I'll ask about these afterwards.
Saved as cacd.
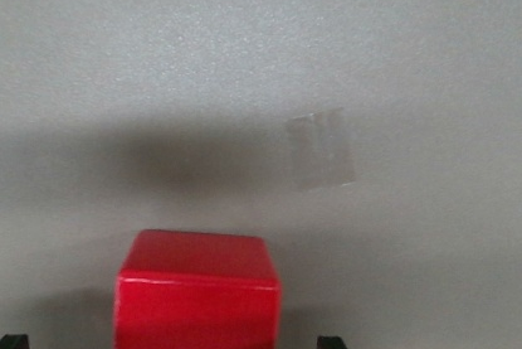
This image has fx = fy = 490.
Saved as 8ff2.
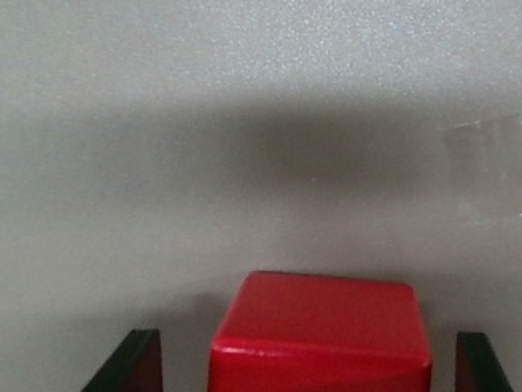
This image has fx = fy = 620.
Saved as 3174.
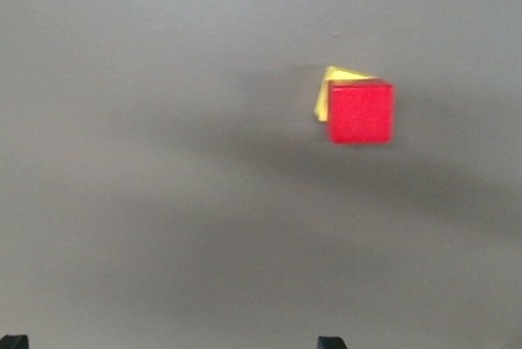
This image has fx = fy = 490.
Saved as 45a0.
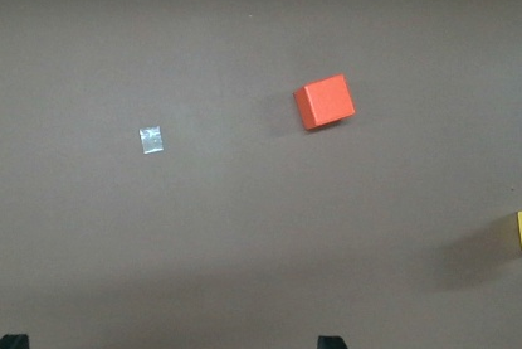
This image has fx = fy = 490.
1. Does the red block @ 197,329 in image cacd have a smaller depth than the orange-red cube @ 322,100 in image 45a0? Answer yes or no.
Yes.
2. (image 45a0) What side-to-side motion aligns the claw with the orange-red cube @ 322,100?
Right 0.145 m.
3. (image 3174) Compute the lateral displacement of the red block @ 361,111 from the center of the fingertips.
Right 0.140 m.
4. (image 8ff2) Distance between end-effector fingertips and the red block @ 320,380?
Roughly 0.029 m.
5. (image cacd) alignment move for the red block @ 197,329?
Right 0.008 m and up 0.014 m.
